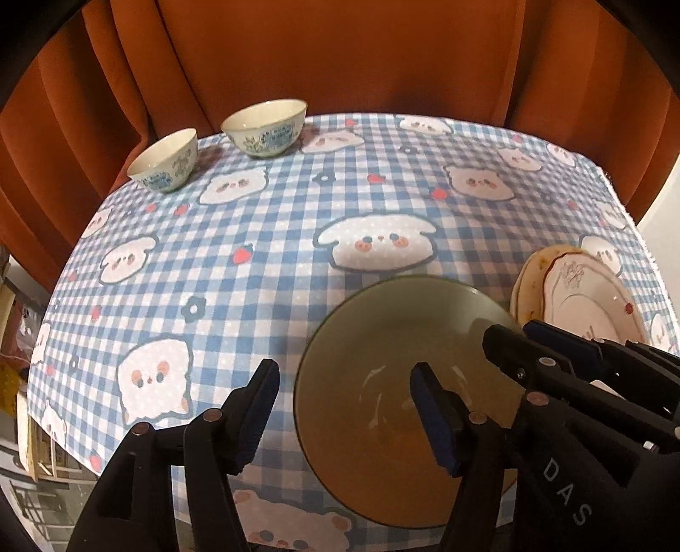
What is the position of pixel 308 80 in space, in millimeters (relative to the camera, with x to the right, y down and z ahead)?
(-59, -382, 342)

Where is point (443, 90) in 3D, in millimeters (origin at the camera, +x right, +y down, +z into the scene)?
(186, -378, 341)

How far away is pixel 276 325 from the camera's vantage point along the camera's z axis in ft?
0.673

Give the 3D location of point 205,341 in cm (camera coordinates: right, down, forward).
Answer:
(-11.6, 3.8, 20.0)

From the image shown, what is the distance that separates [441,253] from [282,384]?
0.598ft

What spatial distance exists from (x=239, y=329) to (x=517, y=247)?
28.9 centimetres

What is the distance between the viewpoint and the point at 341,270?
0.753 feet

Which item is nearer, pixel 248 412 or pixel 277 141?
pixel 248 412

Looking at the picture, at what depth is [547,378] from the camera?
6.3 centimetres

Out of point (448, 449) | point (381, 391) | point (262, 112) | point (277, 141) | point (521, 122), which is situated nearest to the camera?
point (448, 449)

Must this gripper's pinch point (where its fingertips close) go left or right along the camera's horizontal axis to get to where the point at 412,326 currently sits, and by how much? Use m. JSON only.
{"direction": "right", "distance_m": 0.036}

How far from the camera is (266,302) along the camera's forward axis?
0.216 metres

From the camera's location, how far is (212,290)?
8.89 inches

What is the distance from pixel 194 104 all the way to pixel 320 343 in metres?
0.528

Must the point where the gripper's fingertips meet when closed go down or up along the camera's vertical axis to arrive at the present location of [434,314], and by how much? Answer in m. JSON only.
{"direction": "up", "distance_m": 0.025}

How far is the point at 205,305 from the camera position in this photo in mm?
218

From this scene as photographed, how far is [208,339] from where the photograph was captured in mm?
201

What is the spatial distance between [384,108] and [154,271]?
0.465m

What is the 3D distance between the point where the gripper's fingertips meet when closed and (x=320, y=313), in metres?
0.083

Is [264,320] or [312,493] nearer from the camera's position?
[312,493]

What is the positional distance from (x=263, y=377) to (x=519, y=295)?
0.180 metres

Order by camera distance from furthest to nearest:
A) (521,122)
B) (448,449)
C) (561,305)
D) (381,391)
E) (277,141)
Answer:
(521,122)
(277,141)
(561,305)
(381,391)
(448,449)

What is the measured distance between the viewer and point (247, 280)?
0.229m

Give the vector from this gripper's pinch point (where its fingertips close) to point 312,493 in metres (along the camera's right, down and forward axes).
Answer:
(-0.020, 0.099, 0.010)

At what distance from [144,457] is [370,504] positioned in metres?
0.083

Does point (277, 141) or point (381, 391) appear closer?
point (381, 391)

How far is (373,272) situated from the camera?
8.94 inches
